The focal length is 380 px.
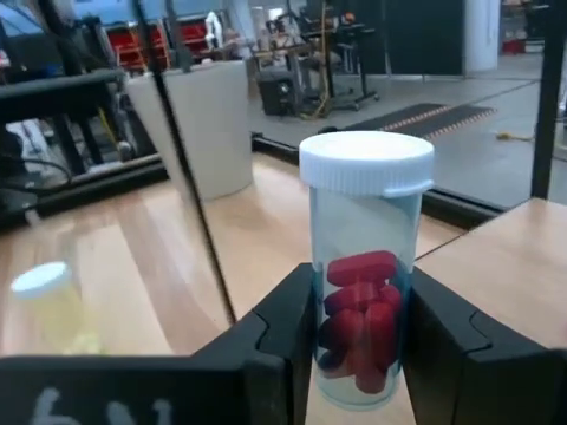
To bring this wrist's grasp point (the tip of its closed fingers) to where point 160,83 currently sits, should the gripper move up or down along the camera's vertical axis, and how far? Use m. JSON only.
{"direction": "up", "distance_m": 0.057}

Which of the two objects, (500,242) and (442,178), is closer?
(500,242)

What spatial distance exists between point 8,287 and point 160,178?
251 millimetres

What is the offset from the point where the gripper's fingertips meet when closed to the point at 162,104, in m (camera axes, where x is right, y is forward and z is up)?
(-0.055, 0.009, 0.051)

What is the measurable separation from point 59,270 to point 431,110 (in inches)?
173.17

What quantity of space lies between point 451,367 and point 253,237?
28.9cm

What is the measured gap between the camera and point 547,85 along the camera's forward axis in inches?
7.94

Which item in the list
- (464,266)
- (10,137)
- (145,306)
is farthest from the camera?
(10,137)

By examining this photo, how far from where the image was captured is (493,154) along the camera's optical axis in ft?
8.800

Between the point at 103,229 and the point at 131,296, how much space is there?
0.163 meters

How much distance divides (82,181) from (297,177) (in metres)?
0.308

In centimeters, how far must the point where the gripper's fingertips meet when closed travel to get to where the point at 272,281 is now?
17.6

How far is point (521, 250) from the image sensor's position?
0.595 feet

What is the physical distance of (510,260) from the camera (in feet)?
0.578

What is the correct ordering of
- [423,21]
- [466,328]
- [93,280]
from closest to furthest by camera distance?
[466,328]
[93,280]
[423,21]

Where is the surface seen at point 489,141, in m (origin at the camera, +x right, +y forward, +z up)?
(1.651, 2.937, 0.572)

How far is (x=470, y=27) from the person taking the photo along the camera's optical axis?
16.378ft

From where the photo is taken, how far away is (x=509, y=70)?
16.242ft

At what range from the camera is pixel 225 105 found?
0.424m

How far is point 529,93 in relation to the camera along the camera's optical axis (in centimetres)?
400.6

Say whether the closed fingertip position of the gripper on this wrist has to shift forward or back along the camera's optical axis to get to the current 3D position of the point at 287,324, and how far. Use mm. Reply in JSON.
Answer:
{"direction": "back", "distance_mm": 37}

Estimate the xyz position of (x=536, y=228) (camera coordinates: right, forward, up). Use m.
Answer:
(0.137, 0.196, -0.009)

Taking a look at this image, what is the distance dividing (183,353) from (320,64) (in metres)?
5.199

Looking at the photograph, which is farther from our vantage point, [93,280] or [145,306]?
[93,280]

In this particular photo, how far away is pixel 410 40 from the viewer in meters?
5.217

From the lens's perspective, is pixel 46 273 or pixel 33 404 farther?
pixel 46 273

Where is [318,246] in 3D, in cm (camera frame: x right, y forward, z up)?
(0.8, 8.4, -0.7)
